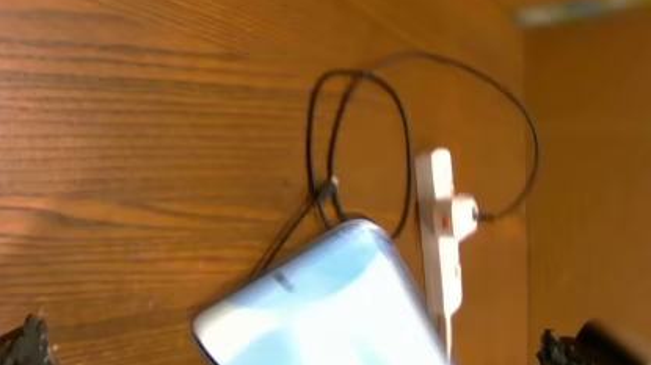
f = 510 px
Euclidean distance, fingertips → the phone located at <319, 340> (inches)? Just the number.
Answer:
4.1
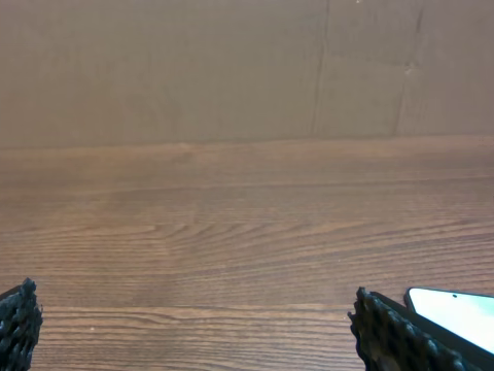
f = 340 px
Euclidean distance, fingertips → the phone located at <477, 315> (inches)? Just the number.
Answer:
11.5
